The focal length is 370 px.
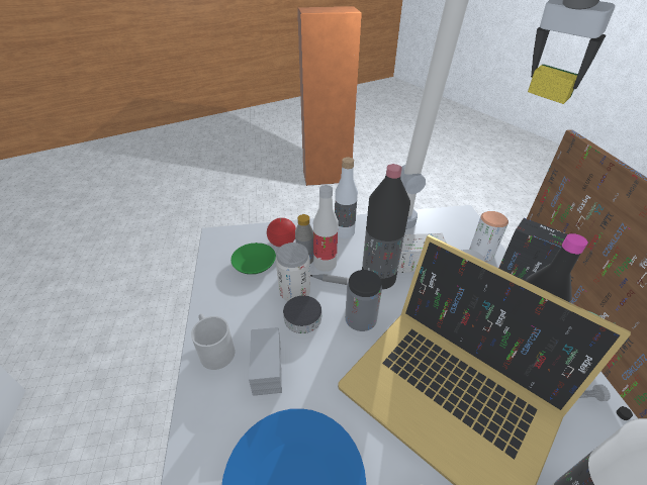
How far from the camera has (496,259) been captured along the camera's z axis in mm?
991

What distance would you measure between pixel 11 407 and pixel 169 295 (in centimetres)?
69.1

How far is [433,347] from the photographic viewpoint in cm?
76.9

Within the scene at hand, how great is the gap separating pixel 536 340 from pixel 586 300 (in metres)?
0.55

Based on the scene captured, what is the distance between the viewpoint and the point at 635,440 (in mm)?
409

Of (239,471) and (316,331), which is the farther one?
(316,331)

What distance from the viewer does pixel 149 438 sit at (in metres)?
1.31

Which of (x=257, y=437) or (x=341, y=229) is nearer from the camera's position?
(x=257, y=437)

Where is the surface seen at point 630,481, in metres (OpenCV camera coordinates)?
(0.337, 0.263, 0.407)

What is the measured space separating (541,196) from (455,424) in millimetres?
858

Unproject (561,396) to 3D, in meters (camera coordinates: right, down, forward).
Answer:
(0.419, 0.271, 0.652)

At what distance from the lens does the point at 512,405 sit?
67.7 centimetres

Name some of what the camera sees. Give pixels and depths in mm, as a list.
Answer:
- jar (293,271): 802 mm
- bottle (386,226): 780 mm
- can (489,233): 923 mm

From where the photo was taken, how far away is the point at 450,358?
0.75 metres

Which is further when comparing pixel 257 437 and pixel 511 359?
pixel 511 359

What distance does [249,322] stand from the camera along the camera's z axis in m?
0.83

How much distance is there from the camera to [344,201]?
0.97 meters

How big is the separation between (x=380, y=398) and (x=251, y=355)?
25.4cm
